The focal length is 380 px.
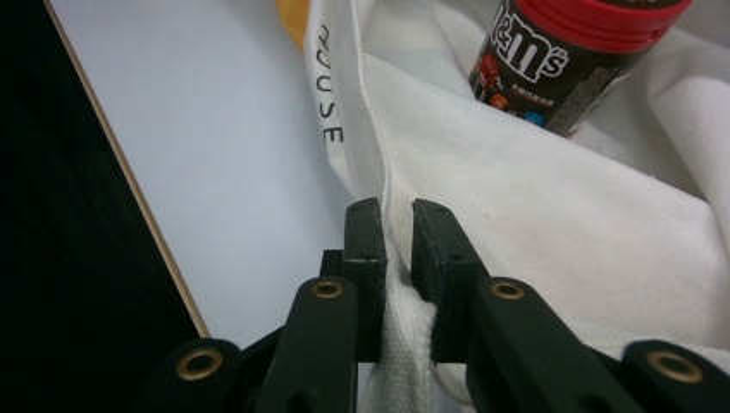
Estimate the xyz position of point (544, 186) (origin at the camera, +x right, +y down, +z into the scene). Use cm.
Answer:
(6.2, -0.7, 12.9)

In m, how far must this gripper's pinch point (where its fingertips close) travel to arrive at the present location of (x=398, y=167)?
0.041

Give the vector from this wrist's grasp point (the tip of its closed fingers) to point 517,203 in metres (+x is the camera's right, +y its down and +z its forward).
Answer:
(0.043, -0.007, 0.015)

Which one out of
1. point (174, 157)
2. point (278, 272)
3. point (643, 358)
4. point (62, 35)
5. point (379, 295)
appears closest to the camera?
point (643, 358)

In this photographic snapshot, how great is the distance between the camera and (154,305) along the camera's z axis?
14.2cm

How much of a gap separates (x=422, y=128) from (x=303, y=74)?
0.082 metres

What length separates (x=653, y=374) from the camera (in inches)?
2.10

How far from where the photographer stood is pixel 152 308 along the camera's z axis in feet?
0.465

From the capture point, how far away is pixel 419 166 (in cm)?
14.6

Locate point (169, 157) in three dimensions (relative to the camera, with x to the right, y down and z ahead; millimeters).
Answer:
(-88, -22, 169)

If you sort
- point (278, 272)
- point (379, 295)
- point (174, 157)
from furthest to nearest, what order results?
point (174, 157) → point (278, 272) → point (379, 295)

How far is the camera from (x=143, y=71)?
19.3 cm

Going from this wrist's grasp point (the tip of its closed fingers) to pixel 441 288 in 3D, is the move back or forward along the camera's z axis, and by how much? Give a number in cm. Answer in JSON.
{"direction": "back", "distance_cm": 3.7}

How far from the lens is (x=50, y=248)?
0.151 m

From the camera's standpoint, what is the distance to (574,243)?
0.116 metres

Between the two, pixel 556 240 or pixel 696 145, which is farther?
pixel 696 145

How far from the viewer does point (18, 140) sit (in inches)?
6.79

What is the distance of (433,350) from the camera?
7.6 cm

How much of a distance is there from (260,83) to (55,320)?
13.5 centimetres

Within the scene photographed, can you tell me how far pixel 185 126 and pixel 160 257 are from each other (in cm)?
6.5

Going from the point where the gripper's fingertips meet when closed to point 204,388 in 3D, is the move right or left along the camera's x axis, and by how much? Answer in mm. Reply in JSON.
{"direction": "left", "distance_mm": 31}

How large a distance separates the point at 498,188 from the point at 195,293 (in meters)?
0.119

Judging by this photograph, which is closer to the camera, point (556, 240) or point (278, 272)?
point (556, 240)

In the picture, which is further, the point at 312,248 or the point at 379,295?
the point at 312,248

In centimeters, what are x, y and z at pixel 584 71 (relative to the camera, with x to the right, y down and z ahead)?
(8.7, -5.3, 14.7)

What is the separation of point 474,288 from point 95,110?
0.646 feet

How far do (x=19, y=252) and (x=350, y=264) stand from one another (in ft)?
0.505
